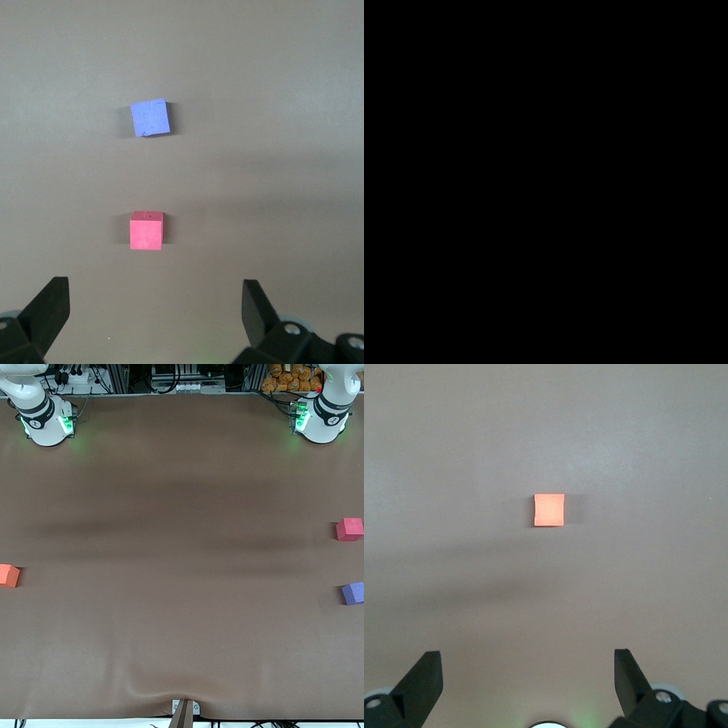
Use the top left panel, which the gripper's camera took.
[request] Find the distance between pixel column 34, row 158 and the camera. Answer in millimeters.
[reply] 586 millimetres
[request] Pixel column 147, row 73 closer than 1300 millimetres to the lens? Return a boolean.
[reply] True
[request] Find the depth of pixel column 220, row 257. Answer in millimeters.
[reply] 629 millimetres
